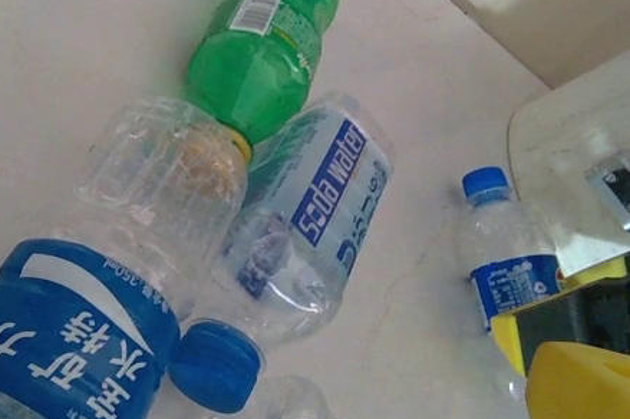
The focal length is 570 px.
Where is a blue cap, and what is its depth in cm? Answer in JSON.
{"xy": [215, 366], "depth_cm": 19.8}
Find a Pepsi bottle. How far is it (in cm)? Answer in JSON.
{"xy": [507, 266], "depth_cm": 36.9}
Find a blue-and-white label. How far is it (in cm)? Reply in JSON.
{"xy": [313, 215], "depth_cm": 23.3}
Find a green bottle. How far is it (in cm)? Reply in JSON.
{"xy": [263, 36], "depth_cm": 25.6}
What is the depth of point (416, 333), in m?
0.337
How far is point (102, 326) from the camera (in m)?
0.152
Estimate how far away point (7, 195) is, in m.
0.213
